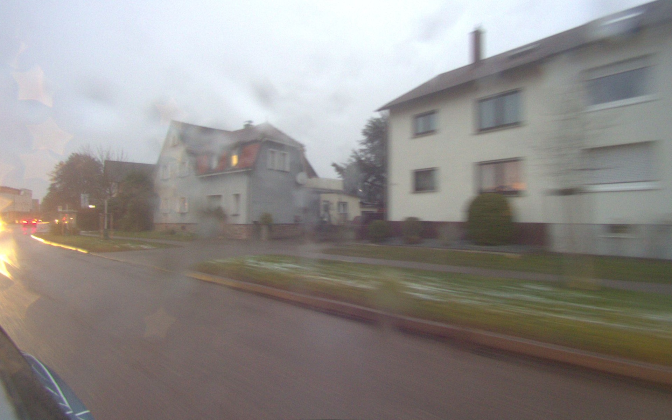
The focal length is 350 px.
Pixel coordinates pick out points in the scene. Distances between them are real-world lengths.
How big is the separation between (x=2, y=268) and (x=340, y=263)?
10226 mm

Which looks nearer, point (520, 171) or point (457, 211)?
point (520, 171)

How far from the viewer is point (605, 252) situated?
38.6ft

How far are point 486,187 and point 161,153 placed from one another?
27689 mm

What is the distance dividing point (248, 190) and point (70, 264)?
476 inches

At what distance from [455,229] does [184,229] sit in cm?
2156

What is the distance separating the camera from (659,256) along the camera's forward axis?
10.2 meters

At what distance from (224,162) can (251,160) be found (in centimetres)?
306

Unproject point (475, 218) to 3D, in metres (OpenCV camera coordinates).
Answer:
(5.43, 0.34, 13.09)

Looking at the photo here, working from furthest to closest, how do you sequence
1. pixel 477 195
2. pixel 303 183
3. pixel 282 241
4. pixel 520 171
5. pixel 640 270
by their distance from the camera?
1. pixel 303 183
2. pixel 282 241
3. pixel 477 195
4. pixel 520 171
5. pixel 640 270

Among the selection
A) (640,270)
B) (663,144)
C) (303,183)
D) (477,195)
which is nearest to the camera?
(640,270)

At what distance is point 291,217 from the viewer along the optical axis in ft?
84.6

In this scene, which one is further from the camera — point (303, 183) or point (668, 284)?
point (303, 183)

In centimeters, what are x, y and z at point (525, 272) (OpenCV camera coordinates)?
(553, 174, 990)

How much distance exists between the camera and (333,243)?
20.0m

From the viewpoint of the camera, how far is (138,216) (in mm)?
30360

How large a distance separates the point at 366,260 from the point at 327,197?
23.9 m

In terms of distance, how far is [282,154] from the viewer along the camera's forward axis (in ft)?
83.7

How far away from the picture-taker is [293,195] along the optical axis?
1022 inches

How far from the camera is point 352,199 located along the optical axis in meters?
38.0

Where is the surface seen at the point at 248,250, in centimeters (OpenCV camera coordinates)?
(-389, 190, 1654)

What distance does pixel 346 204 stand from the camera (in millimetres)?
37581
